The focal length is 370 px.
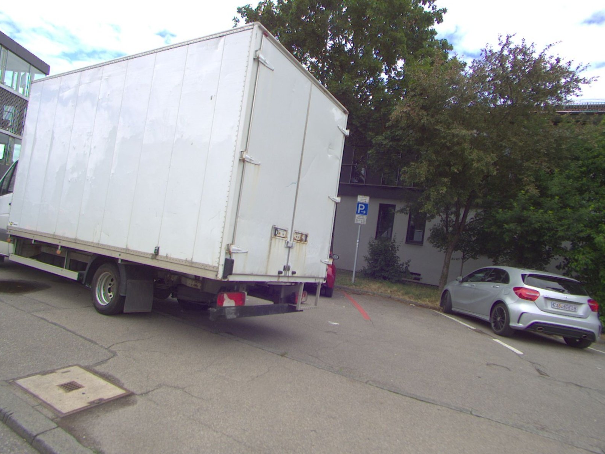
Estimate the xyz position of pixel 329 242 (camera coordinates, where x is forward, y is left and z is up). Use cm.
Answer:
(558, -40, -22)

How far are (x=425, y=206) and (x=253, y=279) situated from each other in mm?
8473

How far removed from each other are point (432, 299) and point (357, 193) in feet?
26.1

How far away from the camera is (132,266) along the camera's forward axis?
4791 millimetres

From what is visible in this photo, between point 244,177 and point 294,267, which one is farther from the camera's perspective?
point 294,267

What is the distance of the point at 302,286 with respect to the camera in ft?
16.7

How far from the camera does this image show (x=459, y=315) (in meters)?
10.7

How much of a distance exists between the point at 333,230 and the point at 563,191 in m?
8.09

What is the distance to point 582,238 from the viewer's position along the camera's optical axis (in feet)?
35.6

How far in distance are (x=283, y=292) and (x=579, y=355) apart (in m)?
5.79

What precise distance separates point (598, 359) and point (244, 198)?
7015 mm

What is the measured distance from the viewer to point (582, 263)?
10.1m

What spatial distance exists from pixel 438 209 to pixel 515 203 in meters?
2.72

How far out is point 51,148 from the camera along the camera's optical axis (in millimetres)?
5754

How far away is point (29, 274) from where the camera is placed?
723cm

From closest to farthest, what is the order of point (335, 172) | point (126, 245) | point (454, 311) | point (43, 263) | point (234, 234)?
1. point (234, 234)
2. point (126, 245)
3. point (335, 172)
4. point (43, 263)
5. point (454, 311)

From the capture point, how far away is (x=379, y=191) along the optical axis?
18.8 metres

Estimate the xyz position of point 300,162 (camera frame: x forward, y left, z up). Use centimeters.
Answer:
(471, 3, 78)

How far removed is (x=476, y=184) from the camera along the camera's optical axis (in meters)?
11.0

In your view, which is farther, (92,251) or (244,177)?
(92,251)

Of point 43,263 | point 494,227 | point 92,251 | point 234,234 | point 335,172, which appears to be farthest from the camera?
point 494,227

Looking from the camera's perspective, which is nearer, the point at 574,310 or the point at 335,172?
the point at 335,172

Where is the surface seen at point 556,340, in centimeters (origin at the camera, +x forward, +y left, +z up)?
(829, -560, -241)
